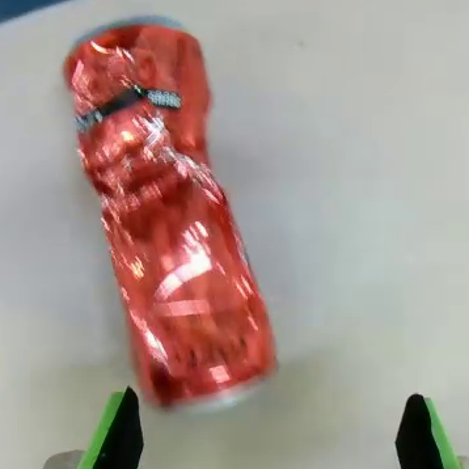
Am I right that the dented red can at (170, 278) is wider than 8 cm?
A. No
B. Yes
A
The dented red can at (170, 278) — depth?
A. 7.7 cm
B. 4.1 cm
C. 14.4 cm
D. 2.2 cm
C
